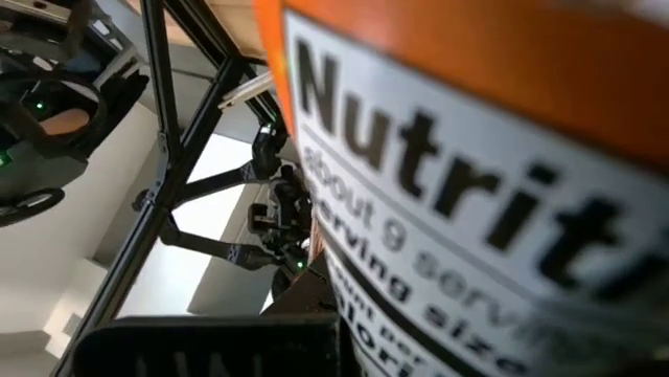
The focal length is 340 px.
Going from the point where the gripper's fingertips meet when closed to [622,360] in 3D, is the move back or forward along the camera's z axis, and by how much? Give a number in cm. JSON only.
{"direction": "back", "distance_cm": 7.2}

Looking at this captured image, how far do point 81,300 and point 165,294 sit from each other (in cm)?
86.2

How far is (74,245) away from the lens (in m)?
3.36

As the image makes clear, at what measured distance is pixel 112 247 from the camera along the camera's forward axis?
3.71 metres

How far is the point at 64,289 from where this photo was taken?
3424mm

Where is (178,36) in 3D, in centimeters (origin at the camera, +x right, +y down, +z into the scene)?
(-29.4, -28.7, 63.8)

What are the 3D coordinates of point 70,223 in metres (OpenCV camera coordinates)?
(-2.537, 0.338, 3.246)

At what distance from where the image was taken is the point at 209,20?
54.3 cm

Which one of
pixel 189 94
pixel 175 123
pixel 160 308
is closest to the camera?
pixel 175 123

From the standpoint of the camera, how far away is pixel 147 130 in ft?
12.10

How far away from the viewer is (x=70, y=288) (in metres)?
3.50

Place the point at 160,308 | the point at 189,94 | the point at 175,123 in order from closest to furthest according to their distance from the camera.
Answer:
the point at 175,123 → the point at 189,94 → the point at 160,308

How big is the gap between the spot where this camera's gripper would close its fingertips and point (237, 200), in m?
3.40

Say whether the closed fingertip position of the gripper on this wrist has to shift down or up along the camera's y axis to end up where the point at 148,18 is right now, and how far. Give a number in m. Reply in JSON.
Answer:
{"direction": "up", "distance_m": 0.250}

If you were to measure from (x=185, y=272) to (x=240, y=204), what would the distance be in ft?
3.29

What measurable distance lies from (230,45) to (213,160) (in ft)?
9.58

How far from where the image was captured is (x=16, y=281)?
9.764 ft

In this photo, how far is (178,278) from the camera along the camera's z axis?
3.60m

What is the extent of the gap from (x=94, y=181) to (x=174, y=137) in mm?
3490

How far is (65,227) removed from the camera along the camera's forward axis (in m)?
3.20

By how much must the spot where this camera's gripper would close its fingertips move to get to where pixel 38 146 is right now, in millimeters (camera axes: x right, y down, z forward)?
(-224, -49, 134)

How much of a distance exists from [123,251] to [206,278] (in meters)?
3.24

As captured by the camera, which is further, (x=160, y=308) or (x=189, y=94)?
(x=160, y=308)

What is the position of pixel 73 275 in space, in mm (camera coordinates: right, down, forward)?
(-2671, 897, 3458)

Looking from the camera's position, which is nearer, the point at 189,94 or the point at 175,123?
the point at 175,123

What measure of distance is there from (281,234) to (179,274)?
3.24 m

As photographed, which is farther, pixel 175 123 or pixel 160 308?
pixel 160 308
